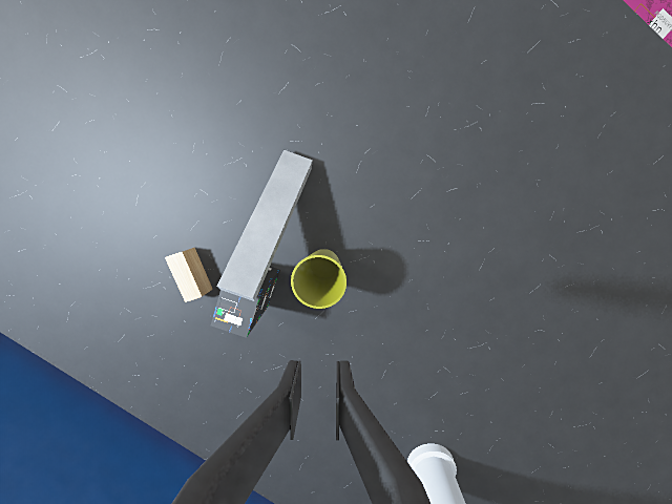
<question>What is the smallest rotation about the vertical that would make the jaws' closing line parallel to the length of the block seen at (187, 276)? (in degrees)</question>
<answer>71</answer>
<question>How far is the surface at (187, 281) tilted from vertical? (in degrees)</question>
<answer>89</answer>
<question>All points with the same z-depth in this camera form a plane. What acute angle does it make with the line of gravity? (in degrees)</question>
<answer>79</answer>
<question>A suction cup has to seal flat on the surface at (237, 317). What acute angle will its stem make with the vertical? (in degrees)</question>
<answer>0</answer>
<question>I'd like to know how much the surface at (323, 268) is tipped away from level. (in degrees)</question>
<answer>0</answer>
